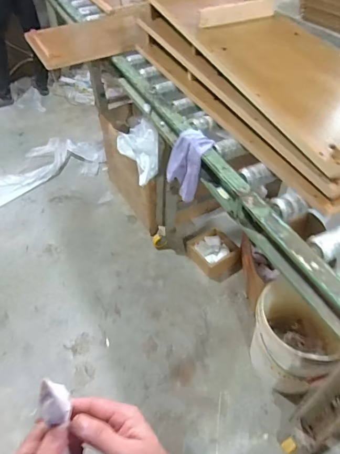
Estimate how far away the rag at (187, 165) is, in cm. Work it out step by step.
Opposite edges: (205, 135), (182, 200)
Real span ≈ 22.8 cm
Apparent span = √((205 − 182)² + (200 − 135)²) = 69 px
Focal length ≈ 360 px
Distance from the camera = focal length × real span / apparent span = 360 × 22.8 / 69 = 119.0 cm
